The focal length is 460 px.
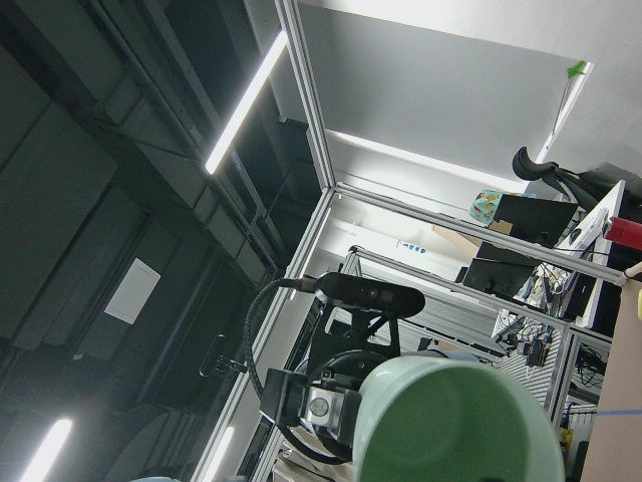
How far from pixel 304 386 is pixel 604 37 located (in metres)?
3.21

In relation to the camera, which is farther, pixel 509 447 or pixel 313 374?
pixel 313 374

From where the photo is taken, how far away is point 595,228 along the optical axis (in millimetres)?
2120

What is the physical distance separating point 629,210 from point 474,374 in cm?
254.6

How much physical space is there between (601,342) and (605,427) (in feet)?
2.45

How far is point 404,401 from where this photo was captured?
220 mm

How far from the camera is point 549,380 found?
5.923 ft

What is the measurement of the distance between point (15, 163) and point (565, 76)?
135.19 inches

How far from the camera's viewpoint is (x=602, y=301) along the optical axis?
6.041 ft

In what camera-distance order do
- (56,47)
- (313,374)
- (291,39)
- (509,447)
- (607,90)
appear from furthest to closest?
(607,90), (56,47), (291,39), (313,374), (509,447)

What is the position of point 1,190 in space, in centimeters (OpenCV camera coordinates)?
(-167.3, -25.7, 241.1)

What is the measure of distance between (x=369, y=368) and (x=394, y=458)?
112 mm

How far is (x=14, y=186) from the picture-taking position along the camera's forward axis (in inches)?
97.76

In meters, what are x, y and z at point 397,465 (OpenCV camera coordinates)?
(0.035, 0.104, 0.213)

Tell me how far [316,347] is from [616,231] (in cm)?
114.1

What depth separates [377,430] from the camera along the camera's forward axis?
218mm

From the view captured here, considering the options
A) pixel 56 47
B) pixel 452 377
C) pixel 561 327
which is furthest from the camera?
pixel 56 47

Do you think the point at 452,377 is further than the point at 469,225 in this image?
No

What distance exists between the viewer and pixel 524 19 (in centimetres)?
278.9

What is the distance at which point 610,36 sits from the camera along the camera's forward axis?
2.67 m

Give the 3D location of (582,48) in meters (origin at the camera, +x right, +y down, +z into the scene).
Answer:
(1.592, -1.162, 2.811)

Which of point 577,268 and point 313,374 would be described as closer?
point 313,374

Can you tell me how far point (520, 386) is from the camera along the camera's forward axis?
166mm
